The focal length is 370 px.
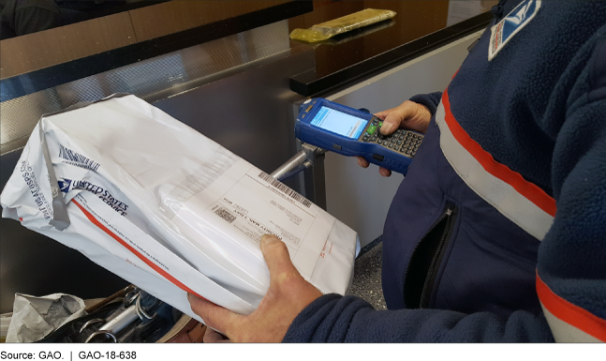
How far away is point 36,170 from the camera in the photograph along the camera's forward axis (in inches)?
16.8

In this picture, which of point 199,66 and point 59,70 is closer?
point 59,70

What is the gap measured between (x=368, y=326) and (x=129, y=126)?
1.23 feet

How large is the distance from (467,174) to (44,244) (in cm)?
72

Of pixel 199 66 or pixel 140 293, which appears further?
pixel 199 66

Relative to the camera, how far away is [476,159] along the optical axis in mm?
384

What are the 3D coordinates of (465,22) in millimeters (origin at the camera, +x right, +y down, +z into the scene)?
(485, -471, 1120)

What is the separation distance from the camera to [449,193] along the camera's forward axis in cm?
44

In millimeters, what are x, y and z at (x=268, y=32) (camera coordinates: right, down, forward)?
(-77, -329, 831)

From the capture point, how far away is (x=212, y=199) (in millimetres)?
444

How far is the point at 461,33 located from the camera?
1.12 m

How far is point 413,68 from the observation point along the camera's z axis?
101 centimetres

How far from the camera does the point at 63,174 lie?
1.37ft

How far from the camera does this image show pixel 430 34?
104cm

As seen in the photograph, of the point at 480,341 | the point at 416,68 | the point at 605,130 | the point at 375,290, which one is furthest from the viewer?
the point at 375,290

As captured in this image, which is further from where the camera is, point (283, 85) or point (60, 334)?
point (283, 85)

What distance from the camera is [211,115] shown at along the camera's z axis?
2.53 ft

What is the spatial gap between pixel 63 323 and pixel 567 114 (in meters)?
0.76

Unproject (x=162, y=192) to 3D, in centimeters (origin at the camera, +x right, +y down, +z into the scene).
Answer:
(-16, 1, 42)

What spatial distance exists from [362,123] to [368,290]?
0.69 m

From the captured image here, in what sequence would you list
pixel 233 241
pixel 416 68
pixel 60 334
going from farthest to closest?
pixel 416 68 > pixel 60 334 > pixel 233 241

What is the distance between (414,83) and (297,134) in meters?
0.49

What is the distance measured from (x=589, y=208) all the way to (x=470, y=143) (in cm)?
17
